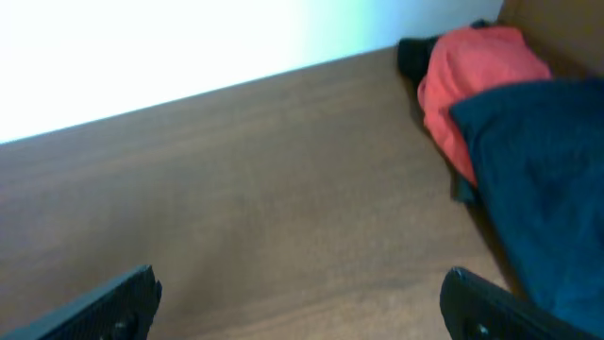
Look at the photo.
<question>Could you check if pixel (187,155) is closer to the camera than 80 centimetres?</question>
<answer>yes</answer>
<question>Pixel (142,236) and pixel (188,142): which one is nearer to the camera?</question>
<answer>pixel (142,236)</answer>
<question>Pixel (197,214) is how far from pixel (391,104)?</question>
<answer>approx. 32.8 centimetres</answer>
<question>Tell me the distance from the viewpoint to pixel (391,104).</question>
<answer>approx. 47.9 centimetres</answer>
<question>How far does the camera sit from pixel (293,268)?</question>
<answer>approx. 32.3 centimetres</answer>
